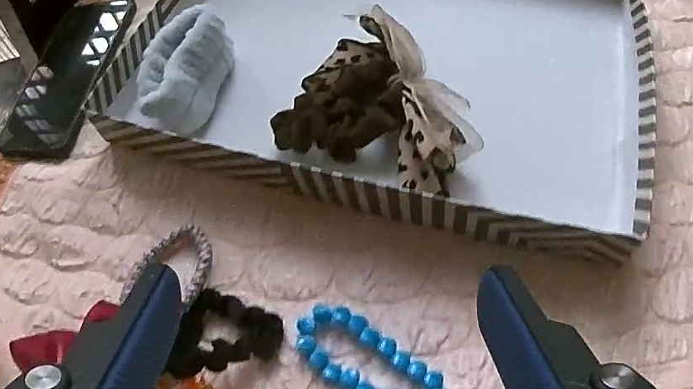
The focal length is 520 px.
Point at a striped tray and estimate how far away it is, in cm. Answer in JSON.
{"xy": [382, 200], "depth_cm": 24.4}
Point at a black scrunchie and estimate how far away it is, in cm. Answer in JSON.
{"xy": [233, 334], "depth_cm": 23.9}
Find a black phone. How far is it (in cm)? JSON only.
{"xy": [70, 79], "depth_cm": 36.5}
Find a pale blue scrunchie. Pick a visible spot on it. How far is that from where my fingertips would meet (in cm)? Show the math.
Where the fingertips would meet: at (326, 279), depth ≈ 12.9 cm
Pale blue scrunchie: at (187, 70), depth ≈ 30.1 cm
Forward = object depth − fingertip depth = 30.1 − 12.9 = 17.2 cm
Right of the fingertips ≈ -8.2 cm
Down from the fingertips ≈ -7.7 cm
Distance = √(forward² + right² + down²) = √(17.2² + (-8.2)² + (-7.7)²) = 20.6 cm
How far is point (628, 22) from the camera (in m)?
0.295
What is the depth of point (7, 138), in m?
0.341
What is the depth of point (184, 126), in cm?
30.3
